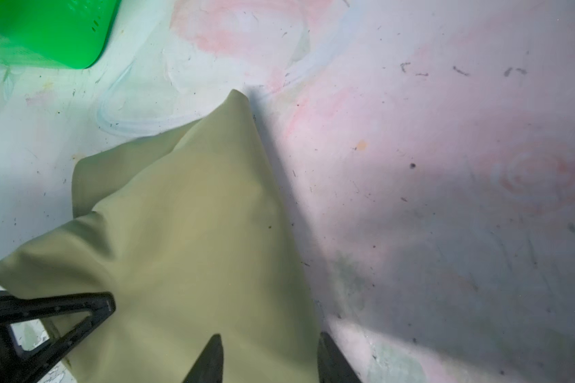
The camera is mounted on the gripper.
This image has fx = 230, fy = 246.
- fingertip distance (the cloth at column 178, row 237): 10.6 cm.
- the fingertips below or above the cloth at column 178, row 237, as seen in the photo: Below.
